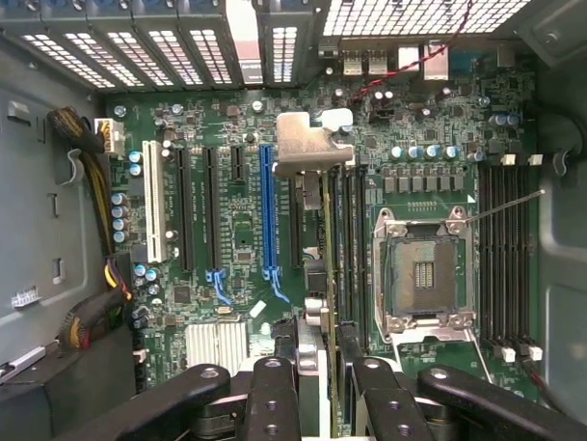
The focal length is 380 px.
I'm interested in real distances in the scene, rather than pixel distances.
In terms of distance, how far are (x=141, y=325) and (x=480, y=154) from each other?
0.282 m

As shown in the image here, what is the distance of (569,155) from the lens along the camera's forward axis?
262 mm

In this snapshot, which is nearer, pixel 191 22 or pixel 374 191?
pixel 191 22

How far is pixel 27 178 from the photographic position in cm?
19.8

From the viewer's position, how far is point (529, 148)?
28.9 centimetres

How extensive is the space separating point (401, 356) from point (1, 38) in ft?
1.033

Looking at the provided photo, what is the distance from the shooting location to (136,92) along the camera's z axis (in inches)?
10.75

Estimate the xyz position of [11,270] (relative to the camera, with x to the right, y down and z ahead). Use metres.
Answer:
(-0.138, 0.025, 0.183)

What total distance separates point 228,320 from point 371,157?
16.1 cm

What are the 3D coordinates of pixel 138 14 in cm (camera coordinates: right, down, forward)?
(-7.0, -9.3, 16.9)

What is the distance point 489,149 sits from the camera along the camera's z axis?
0.284m

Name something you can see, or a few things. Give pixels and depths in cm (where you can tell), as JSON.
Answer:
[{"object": "CPU socket", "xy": [423, 274], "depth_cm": 28.7}, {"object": "gpu", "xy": [322, 264]}, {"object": "motherboard", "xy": [225, 226], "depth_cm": 28.2}]

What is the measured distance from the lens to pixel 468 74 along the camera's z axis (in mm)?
285

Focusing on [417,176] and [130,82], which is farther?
[417,176]

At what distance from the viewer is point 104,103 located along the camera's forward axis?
0.900ft

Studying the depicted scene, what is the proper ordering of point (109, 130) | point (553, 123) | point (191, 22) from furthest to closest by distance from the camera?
point (553, 123) > point (109, 130) > point (191, 22)

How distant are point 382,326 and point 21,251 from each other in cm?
23.6

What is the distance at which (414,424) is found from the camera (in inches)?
3.05
